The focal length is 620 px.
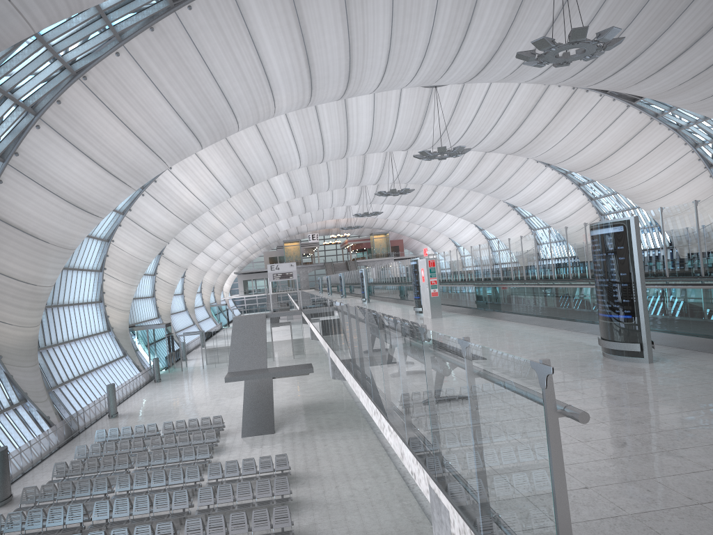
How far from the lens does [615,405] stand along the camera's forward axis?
5.83 meters

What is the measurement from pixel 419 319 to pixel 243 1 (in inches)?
579

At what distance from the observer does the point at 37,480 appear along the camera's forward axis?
75.9 feet

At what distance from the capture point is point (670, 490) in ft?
12.0

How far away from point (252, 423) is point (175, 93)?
1484 centimetres

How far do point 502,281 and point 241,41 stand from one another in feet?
49.4

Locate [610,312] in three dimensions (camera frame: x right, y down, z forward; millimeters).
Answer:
(3422, 604, 8302)

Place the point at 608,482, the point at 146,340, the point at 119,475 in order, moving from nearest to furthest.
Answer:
1. the point at 608,482
2. the point at 119,475
3. the point at 146,340

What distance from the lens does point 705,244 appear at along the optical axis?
34.2 feet

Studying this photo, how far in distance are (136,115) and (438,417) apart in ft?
84.5

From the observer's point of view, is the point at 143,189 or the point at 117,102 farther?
the point at 143,189

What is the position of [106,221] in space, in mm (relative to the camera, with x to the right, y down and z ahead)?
(-16420, -3037, 40505)

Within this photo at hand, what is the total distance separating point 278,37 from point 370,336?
2252cm

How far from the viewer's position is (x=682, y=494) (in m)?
3.59

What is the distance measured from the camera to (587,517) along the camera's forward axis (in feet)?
11.2

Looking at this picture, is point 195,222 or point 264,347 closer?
point 264,347

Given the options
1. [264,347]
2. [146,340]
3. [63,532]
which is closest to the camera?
[63,532]

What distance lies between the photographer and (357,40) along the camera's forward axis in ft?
91.4

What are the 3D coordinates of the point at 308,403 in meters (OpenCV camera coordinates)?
(-2.53, 7.23, 32.80)

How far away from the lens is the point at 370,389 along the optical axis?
7162 mm

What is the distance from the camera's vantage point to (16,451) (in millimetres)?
23981

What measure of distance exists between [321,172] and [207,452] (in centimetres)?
4468

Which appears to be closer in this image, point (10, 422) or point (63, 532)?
point (63, 532)
